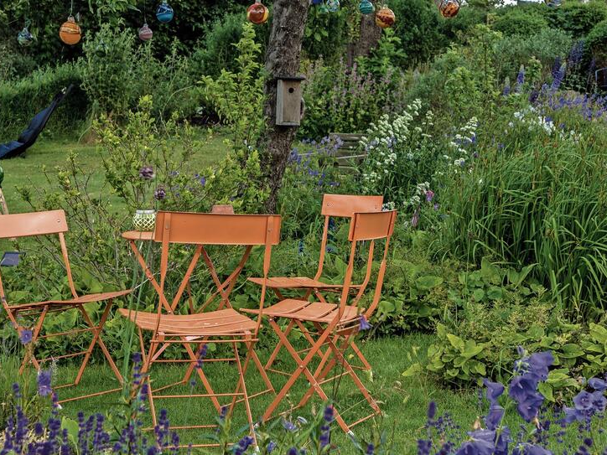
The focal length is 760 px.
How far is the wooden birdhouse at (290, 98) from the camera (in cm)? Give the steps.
Edge pixels: (291, 76), (289, 126)
Physical span ≈ 36.7 cm
Span in pixels = √((291 − 289)² + (126 − 76)²) = 50 px
Distance = focal length × physical span ÷ span in pixels = 760 × 36.7 ÷ 50 = 557.8 cm
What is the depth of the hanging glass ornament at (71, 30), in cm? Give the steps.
Edge pixels: (70, 16), (70, 45)
Physical span ≈ 33.6 cm
Span in pixels = 45 − 16 = 29 px
Distance = focal length × physical span ÷ span in pixels = 760 × 33.6 ÷ 29 = 880.6 cm
